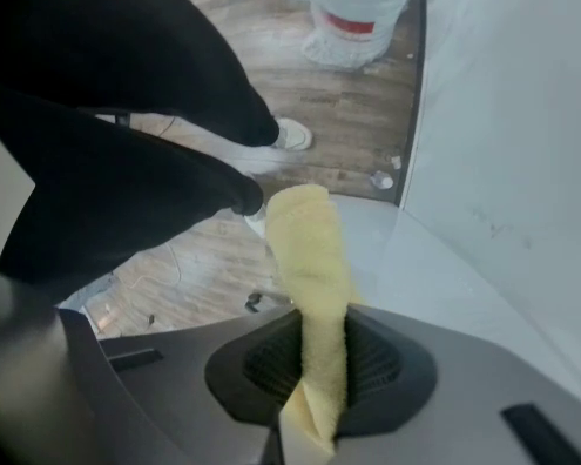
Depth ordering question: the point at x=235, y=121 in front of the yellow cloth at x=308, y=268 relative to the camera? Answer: No.
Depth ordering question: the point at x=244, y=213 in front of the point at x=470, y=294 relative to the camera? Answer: No.
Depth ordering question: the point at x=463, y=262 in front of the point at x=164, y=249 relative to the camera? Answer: Yes.
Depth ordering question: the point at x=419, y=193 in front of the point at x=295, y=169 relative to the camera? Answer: Yes.
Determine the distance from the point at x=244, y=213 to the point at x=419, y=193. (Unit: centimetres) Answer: 62.6 cm.
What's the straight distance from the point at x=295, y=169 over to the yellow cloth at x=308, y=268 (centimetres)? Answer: 66.7 cm.
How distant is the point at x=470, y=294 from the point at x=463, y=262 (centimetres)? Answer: 10.4 cm.
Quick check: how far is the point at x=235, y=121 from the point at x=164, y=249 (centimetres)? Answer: 108.8 cm.
